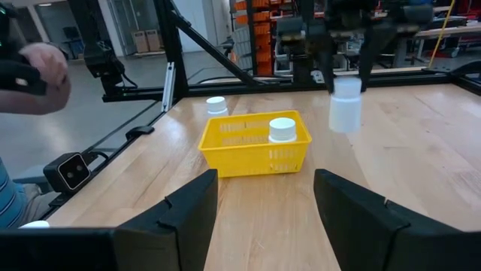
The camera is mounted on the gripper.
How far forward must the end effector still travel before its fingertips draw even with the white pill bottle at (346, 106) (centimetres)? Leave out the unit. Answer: 21.9
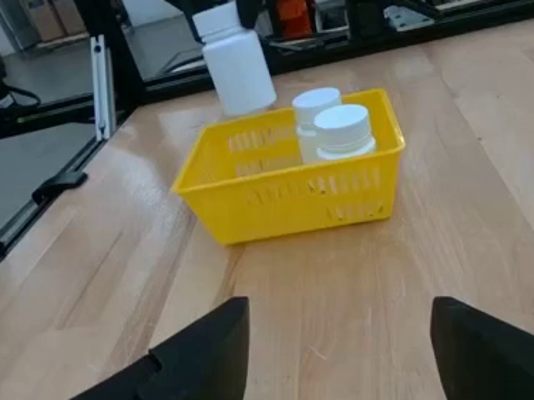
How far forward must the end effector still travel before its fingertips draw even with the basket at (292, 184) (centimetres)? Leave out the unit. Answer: 19.6
